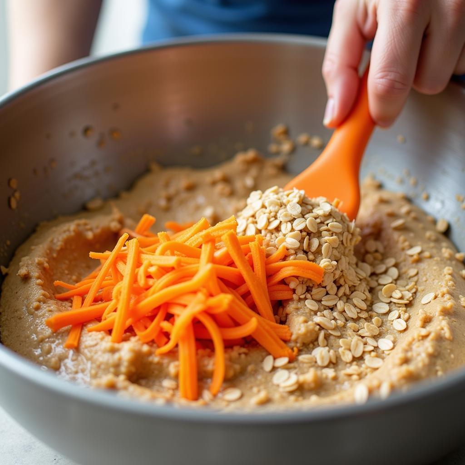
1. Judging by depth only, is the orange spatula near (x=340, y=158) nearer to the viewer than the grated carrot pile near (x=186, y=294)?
no
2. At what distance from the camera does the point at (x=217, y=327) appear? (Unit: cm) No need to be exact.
about 34 centimeters
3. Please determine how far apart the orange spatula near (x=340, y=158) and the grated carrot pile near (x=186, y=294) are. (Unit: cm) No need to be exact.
about 13 centimeters
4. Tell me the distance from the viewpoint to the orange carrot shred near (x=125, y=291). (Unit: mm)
about 348 millimeters
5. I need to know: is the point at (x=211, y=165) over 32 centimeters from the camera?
yes
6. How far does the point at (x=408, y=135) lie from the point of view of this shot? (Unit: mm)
about 453 millimeters
